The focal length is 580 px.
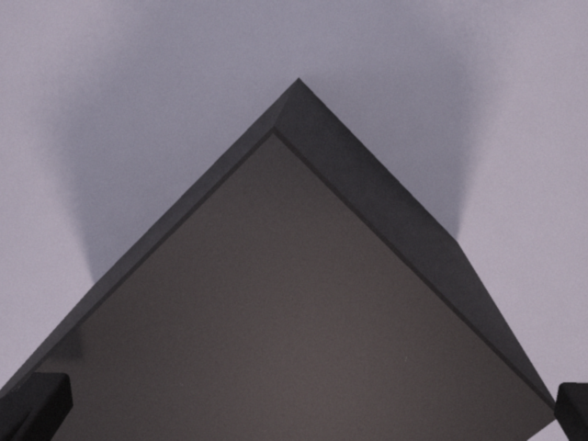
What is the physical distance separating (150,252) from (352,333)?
0.127 ft

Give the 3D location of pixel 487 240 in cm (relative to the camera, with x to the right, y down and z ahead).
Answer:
(6.8, 0.7, 20.0)

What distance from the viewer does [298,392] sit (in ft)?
0.362

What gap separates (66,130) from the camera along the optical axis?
196mm

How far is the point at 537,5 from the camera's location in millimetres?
176

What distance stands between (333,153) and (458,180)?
0.279ft

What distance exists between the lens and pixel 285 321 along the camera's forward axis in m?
0.106

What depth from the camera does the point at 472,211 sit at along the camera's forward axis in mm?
197

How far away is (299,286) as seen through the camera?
0.103 metres

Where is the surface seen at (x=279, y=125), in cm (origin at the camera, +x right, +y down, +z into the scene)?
(-0.2, -1.6, 10.0)

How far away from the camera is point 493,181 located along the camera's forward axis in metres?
0.194

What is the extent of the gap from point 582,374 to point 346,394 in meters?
0.147

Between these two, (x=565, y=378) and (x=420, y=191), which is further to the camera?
(x=565, y=378)

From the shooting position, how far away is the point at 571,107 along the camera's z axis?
0.184 metres

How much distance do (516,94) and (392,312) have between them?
0.369ft

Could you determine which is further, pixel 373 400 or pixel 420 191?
pixel 420 191

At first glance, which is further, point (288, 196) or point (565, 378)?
point (565, 378)

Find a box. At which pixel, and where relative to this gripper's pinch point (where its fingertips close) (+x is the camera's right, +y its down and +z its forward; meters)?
(293, 310), offset (-0.004, -0.014, 0.003)
